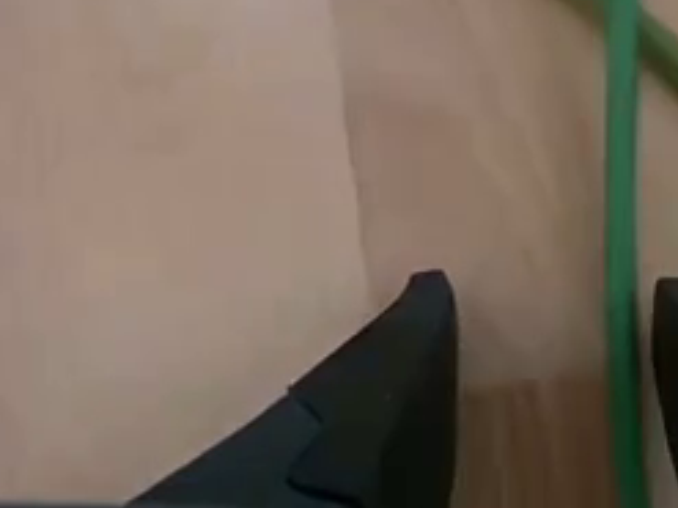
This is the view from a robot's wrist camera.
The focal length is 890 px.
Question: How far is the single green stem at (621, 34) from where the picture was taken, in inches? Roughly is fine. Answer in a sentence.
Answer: From the look of it, the single green stem at (621, 34) is 4 in from the camera.

